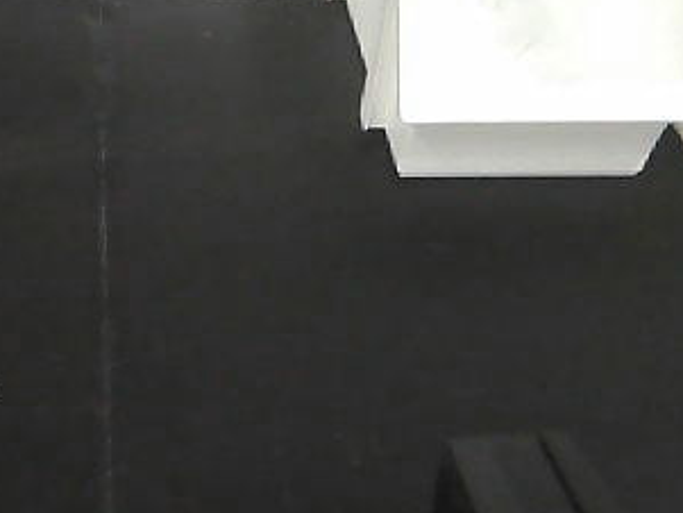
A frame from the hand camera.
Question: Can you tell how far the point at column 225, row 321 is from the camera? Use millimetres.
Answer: Roughly 495 millimetres from the viewpoint.

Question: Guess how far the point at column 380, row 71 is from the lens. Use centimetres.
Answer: Roughly 59.0 centimetres from the viewpoint.

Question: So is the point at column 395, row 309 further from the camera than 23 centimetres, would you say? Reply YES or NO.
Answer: YES.

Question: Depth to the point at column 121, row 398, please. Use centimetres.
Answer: I'd say 45.5 centimetres.

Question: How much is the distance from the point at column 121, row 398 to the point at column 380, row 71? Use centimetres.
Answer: The distance is about 23.4 centimetres.

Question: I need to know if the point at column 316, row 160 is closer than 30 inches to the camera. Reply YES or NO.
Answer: YES.

